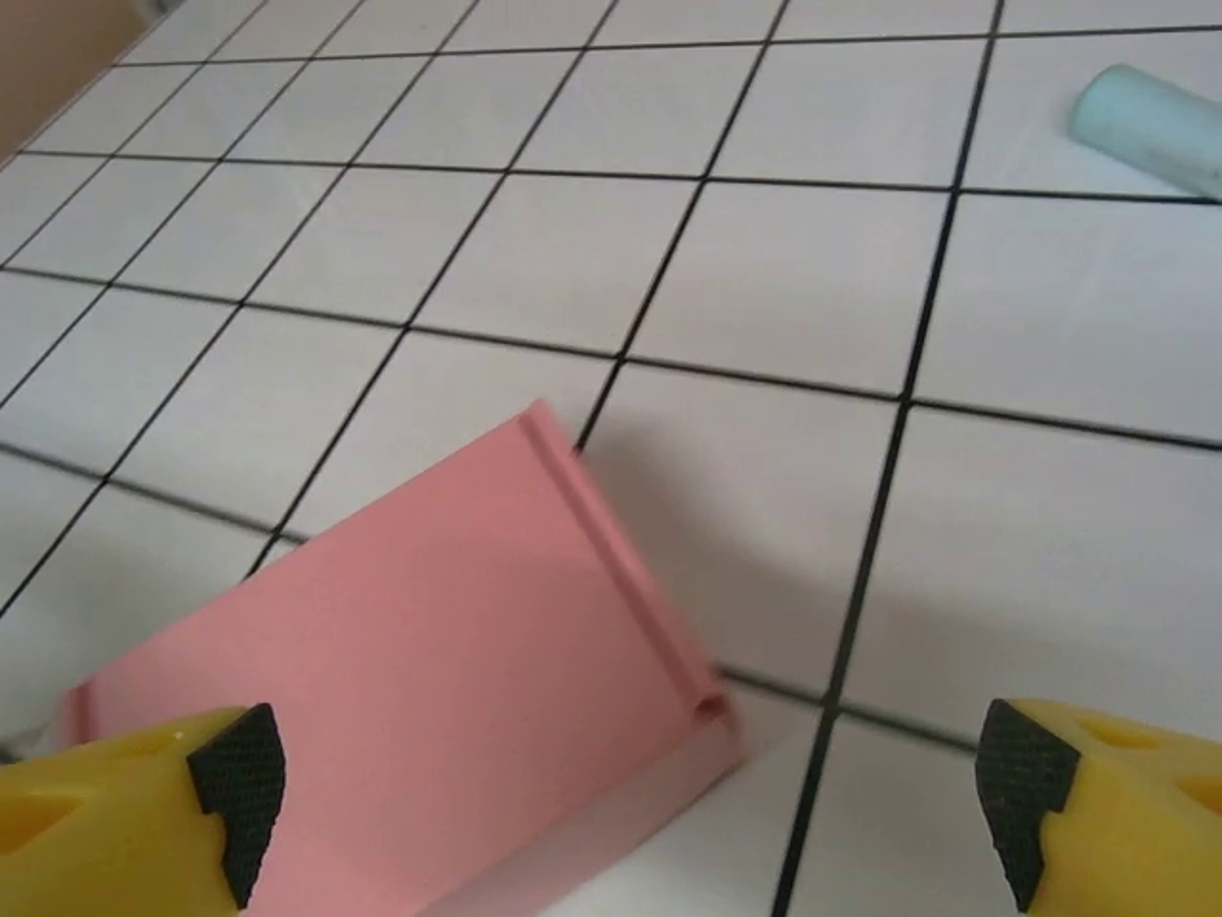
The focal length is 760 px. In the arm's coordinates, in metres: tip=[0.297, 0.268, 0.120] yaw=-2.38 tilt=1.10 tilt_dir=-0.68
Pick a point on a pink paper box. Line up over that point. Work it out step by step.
Pink paper box: at (499, 705)
Spot straight below the gripper: (741, 869)
Gap right in the picture ≈ -0.047 m
Gap up in the picture ≈ 0.030 m
Picture right, in the arm's axes = (cos(yaw), sin(yaw)) = (cos(-2.38), sin(-2.38)) = (-0.724, -0.690)
Picture up, in the arm's axes = (-sin(yaw), cos(yaw)) = (0.690, -0.724)
Move = gap right · picture right + gap up · picture up = -0.047 · (-0.724, -0.690) + 0.030 · (0.690, -0.724) = (0.055, 0.011) m
Target = tip + move = (0.297, 0.268) + (0.055, 0.011) = (0.352, 0.279) m
Length of the move = √(0.055² + 0.011²) = 0.056 m
Lined up already (within 0.02 m)? 0.056 ≥ 0.02, so no
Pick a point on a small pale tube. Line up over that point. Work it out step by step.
Small pale tube: at (1135, 115)
Spot straight below the gripper: (741, 869)
Gap right in the picture ≈ 0.159 m
Gap up in the picture ≈ 0.216 m
Picture right, in the arm's axes = (cos(yaw), sin(yaw)) = (cos(-2.38), sin(-2.38)) = (-0.724, -0.690)
Picture up, in the arm's axes = (-sin(yaw), cos(yaw)) = (0.690, -0.724)
Move = gap right · picture right + gap up · picture up = 0.159 · (-0.724, -0.690) + 0.216 · (0.690, -0.724) = (0.034, -0.266) m
Target = tip + move = (0.297, 0.268) + (0.034, -0.266) = (0.331, 0.002) m
Length of the move = √(0.034² + (-0.266)²) = 0.268 m
Lined up already (within 0.02 m)? 0.268 ≥ 0.02, so no
